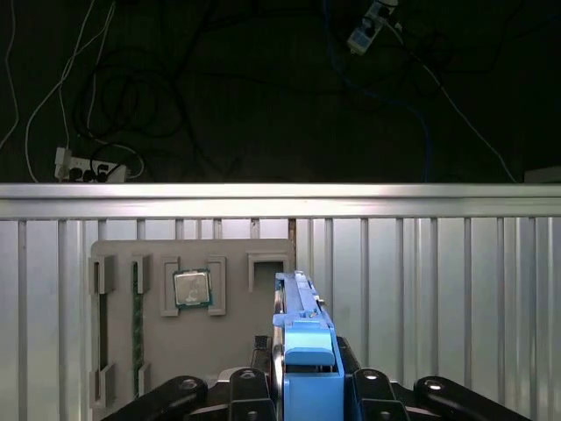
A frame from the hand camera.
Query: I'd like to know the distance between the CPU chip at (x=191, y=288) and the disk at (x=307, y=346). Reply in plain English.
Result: Looks like 243 mm.
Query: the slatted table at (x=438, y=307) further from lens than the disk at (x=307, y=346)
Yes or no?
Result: Yes
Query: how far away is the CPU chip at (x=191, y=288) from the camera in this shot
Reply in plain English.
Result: That's 347 mm.
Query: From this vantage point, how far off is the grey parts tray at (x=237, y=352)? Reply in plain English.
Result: 361 mm.
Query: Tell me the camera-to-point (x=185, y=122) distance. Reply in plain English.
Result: 1182 mm, roughly.
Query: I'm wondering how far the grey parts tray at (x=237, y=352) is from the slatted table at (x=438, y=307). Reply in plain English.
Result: Close to 227 mm.
